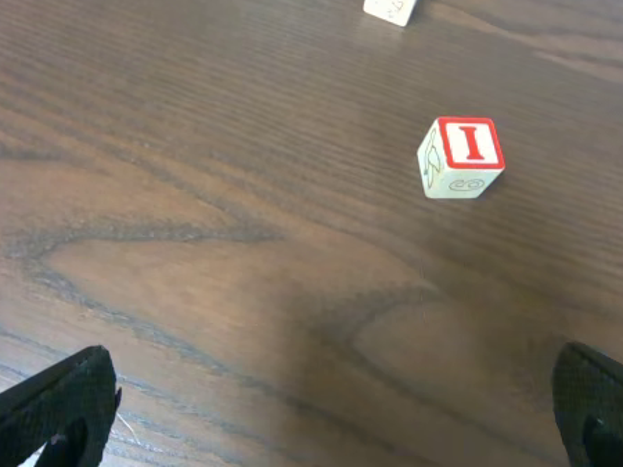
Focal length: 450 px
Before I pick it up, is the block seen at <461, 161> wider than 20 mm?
Yep
